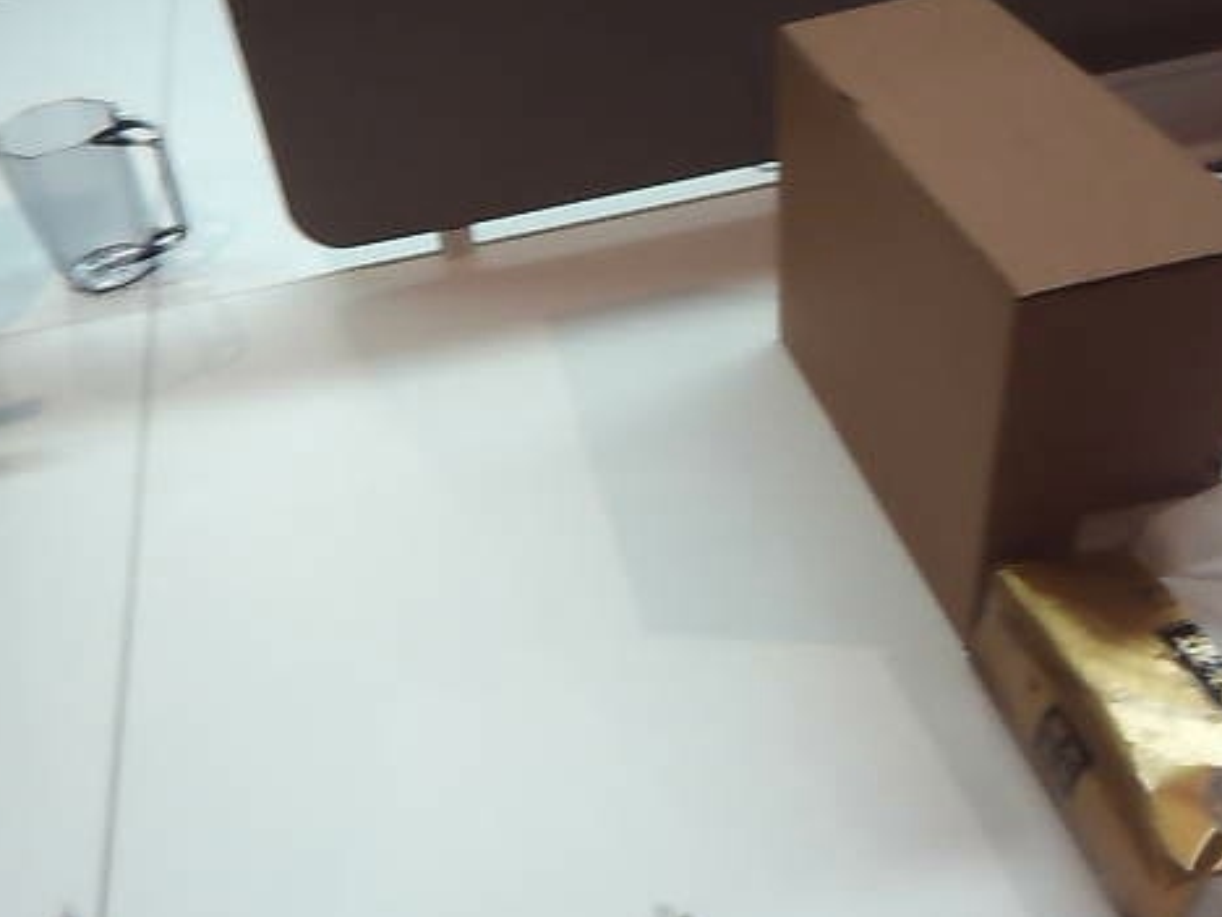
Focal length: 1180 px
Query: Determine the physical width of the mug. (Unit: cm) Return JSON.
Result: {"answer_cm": 10.2}
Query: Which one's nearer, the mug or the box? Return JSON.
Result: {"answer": "box"}
